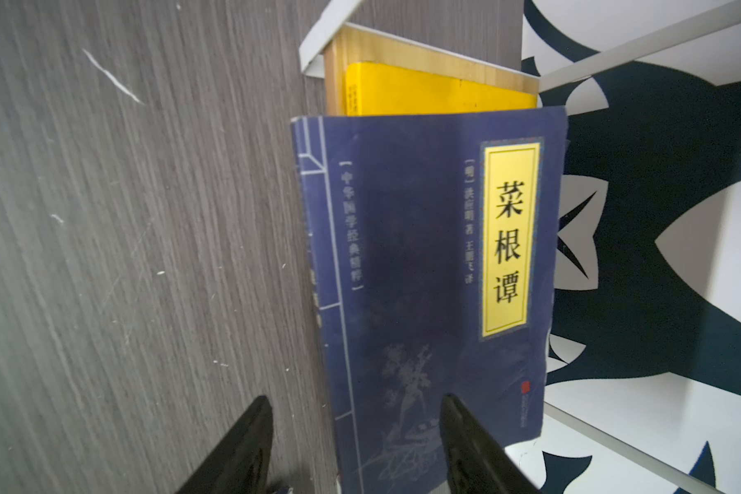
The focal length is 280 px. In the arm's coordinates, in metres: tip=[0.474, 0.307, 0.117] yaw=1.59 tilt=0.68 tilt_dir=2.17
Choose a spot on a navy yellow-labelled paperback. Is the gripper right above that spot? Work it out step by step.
Navy yellow-labelled paperback: pixel (408, 256)
Going straight down, the gripper lands at: (320, 372)
Offset right in the image: about 0.039 m
Offset up in the image: about 0.043 m
Image right, in the arm's axes = (cos(yaw), sin(yaw)) = (cos(1.59), sin(1.59)) = (-0.019, 1.000)
Image up, in the arm's axes = (-sin(yaw), cos(yaw)) = (-1.000, -0.019)
Move = offset right * image right + offset up * image up = 0.039 * (-0.019, 1.000) + 0.043 * (-1.000, -0.019) = (-0.044, 0.038) m
Target = tip + move = (0.474, 0.307) + (-0.044, 0.038) = (0.430, 0.345) m
Distance to move = sqrt((-0.044)^2 + 0.038^2) = 0.058 m
Lined up (within 0.02 m)? 0.058 >= 0.02, so no
